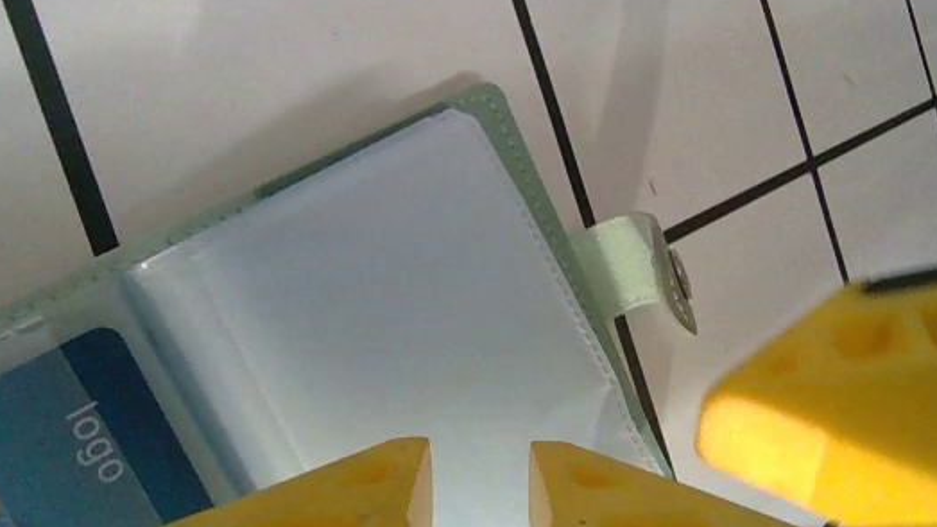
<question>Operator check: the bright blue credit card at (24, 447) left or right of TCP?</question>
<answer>left</answer>
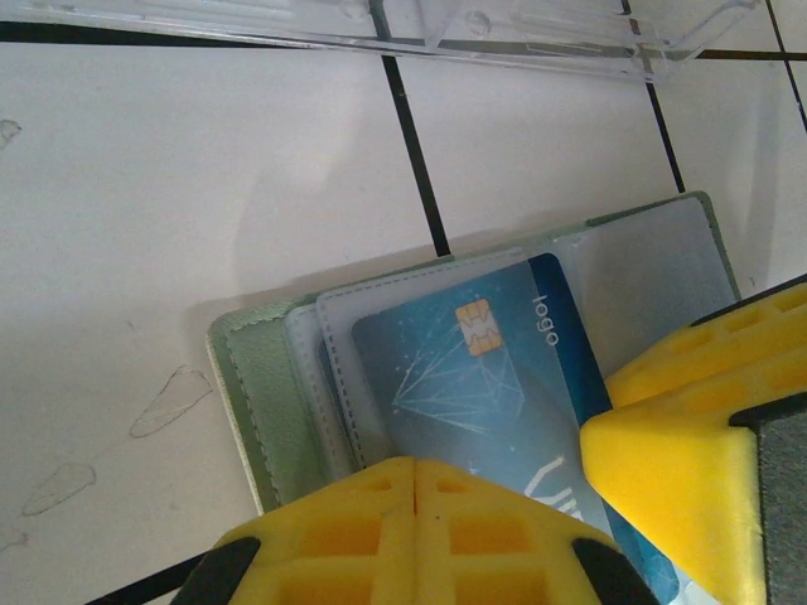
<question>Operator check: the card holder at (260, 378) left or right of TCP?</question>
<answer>left</answer>
